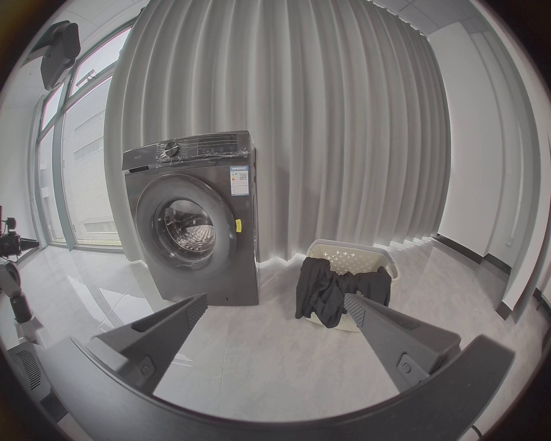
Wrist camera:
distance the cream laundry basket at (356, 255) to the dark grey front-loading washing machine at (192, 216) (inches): 32.8
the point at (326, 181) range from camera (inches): 39.5
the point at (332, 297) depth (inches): 18.6
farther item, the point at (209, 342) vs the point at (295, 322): point at (295, 322)
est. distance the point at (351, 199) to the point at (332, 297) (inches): 34.3
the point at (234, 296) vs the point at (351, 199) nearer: point at (234, 296)
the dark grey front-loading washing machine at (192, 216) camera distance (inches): 25.7
